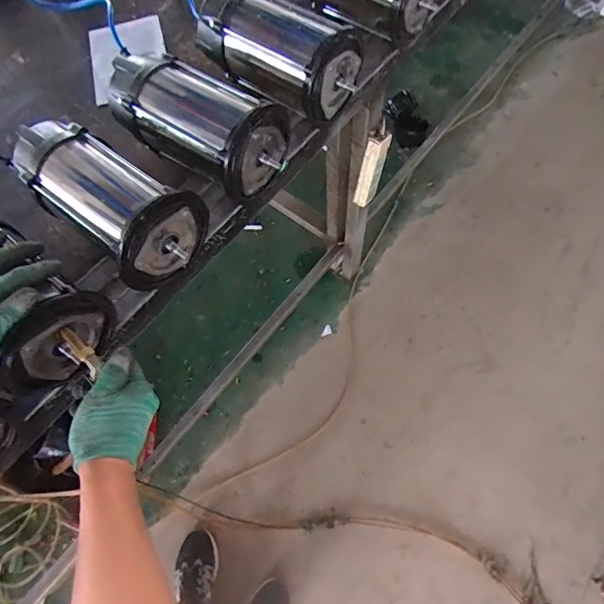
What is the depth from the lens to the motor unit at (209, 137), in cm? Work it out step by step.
Opposite edges: (109, 84), (285, 163)
Physical span parallel to the image plane ≈ 28.5 cm
Apparent span = √((285 − 109)² + (163 − 84)²) = 193 px
Focal length ≈ 430 px
Distance from the camera = focal length × physical span ÷ apparent span = 430 × 28.5 ÷ 193 = 63.5 cm
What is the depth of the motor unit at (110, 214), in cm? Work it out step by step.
Opposite edges: (21, 125), (173, 275)
Physical span parallel to the image plane ≈ 29.1 cm
Apparent span = √((173 − 21)² + (275 − 125)²) = 214 px
Distance from the camera = focal length × physical span ÷ apparent span = 430 × 29.1 ÷ 214 = 58.5 cm
